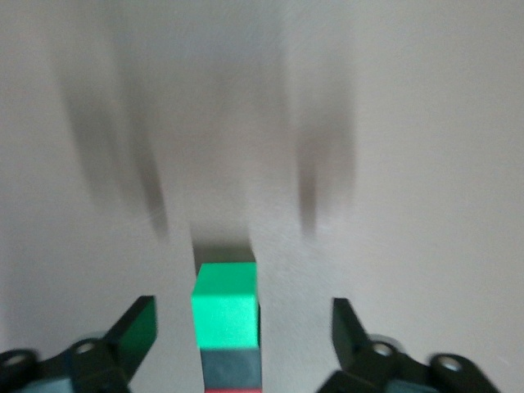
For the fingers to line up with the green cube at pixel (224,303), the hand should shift 0.01 m to the left.
